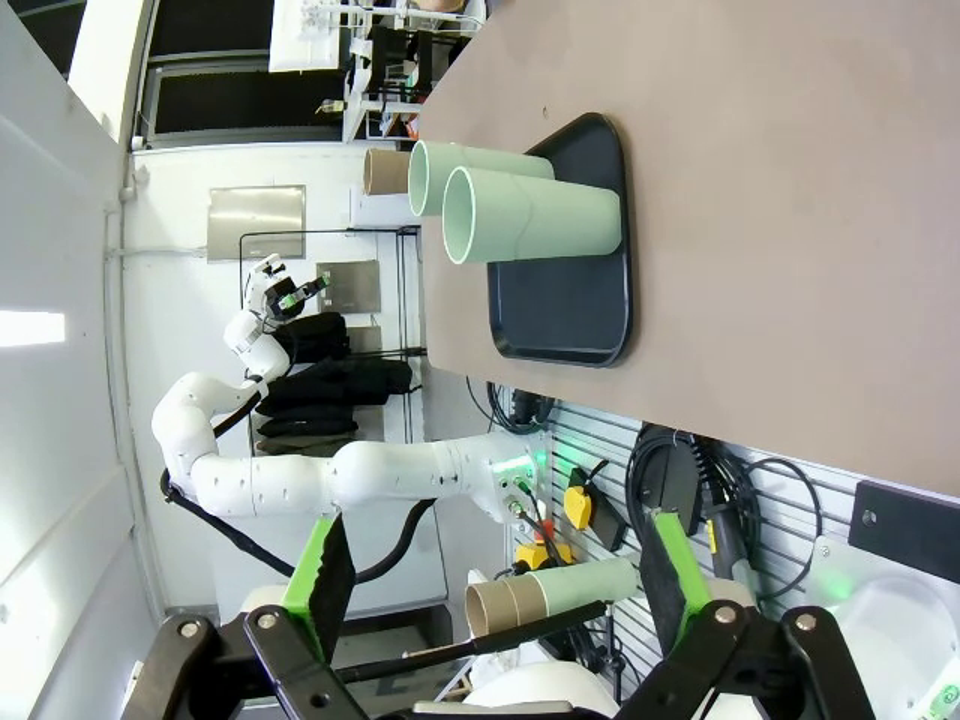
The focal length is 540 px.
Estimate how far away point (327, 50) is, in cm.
262.4
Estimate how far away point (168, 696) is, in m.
0.089
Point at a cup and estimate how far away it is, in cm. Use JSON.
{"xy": [501, 216], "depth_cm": 44.0}
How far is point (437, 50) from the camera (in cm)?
276.2
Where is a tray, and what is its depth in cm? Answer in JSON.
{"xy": [558, 308], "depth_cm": 63.4}
